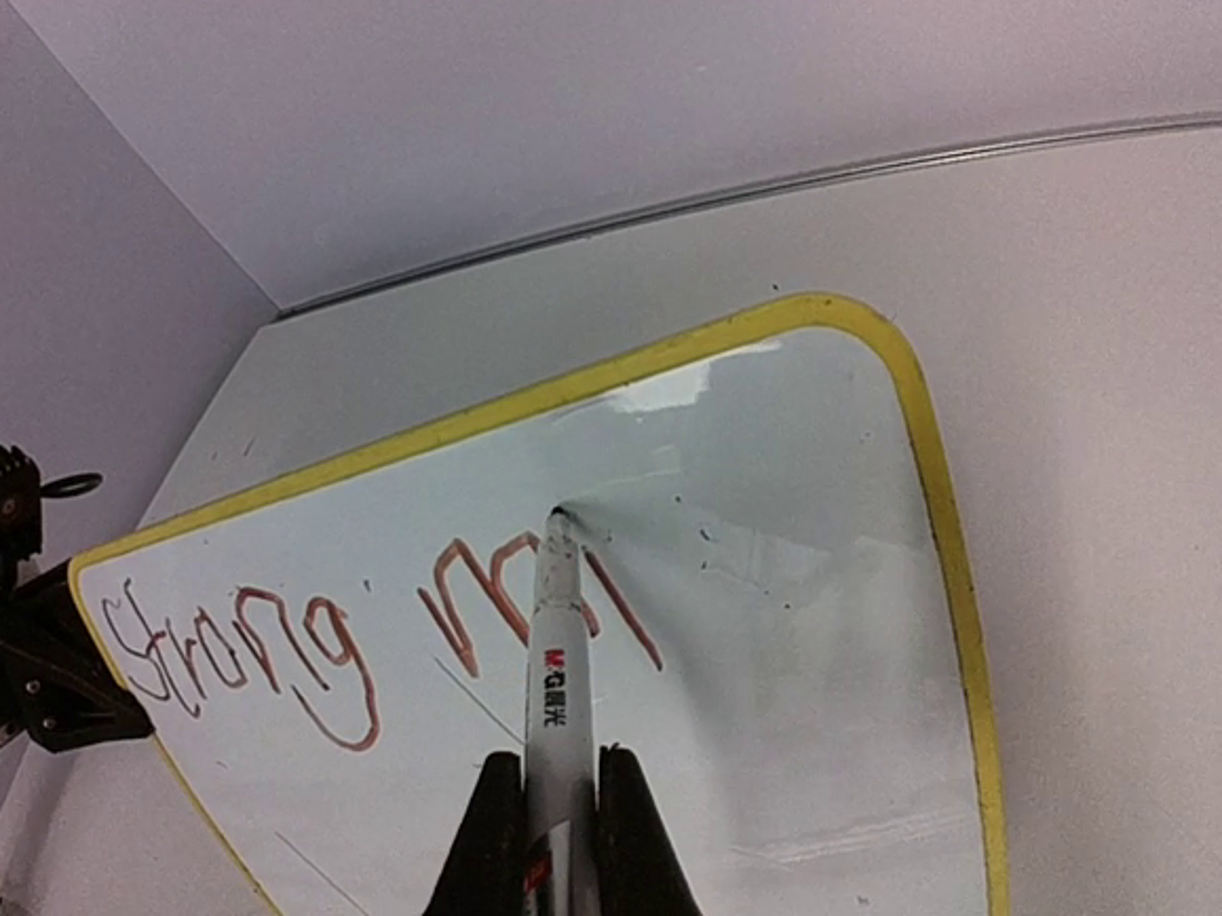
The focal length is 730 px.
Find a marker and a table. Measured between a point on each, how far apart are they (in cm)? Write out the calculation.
Marker: at (556, 642), depth ≈ 12.0 cm
Table: at (1109, 326), depth ≈ 29.5 cm
Difference across the image ≈ 28.9 cm
Depth difference = 29.5 - 12.0 = 17.5 cm
Distance = sqrt(difference across the image^2 + depth difference^2) = sqrt(28.9^2 + 17.5^2) = 33.8 cm
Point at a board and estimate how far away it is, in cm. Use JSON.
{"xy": [813, 537], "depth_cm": 13.6}
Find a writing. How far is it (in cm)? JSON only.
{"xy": [328, 642], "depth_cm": 19.1}
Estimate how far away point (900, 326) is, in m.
0.366
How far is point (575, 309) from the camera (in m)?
0.523
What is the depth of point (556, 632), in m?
0.123
